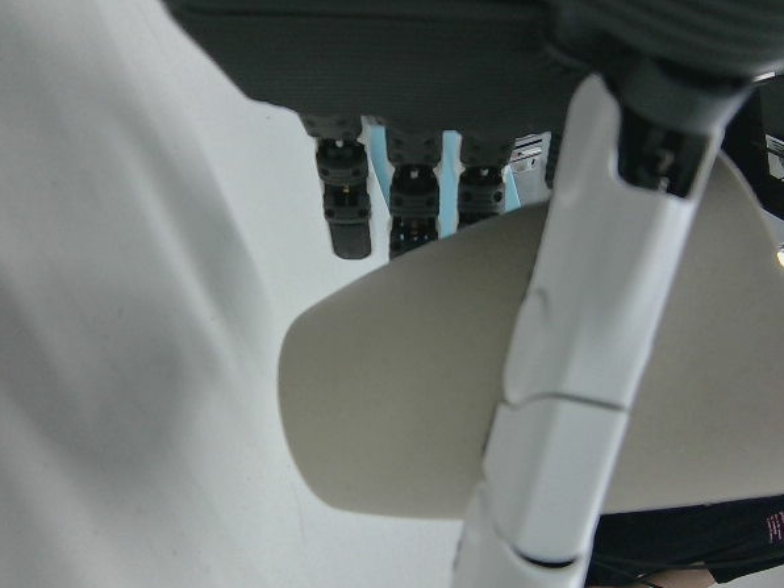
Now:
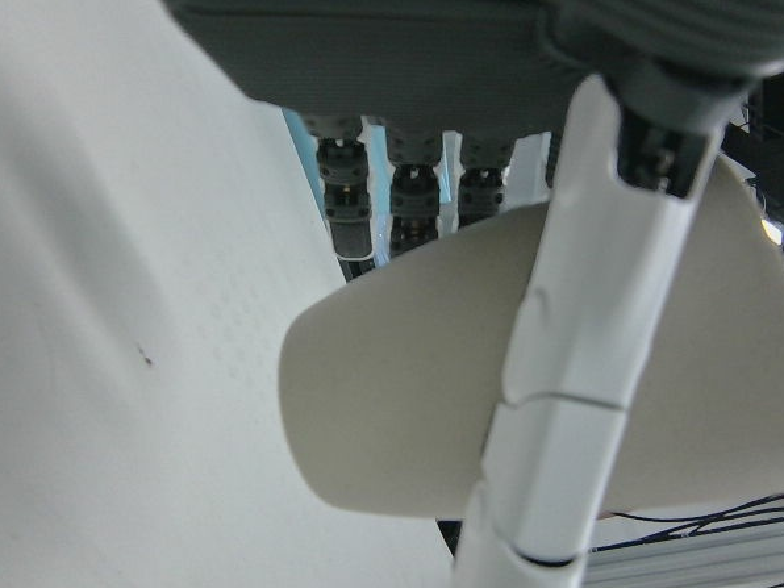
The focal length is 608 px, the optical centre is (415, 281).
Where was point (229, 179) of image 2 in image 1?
hidden
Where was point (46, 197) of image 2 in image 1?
hidden
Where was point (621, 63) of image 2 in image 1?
on the gripper
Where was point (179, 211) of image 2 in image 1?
hidden
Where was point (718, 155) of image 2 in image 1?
on the gripper
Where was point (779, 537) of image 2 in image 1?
out of view
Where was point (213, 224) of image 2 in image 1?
hidden
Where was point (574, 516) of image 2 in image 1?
moved
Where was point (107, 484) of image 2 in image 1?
out of view
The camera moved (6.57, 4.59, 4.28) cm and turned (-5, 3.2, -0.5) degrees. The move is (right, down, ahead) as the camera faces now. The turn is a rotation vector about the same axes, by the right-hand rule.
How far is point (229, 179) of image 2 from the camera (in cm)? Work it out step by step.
Match in image 1: hidden, so can't triangulate
Estimated depth ~ 39.3 cm
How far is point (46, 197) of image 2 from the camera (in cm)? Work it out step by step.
Match in image 1: hidden, so can't triangulate
Estimated depth ~ 23.2 cm
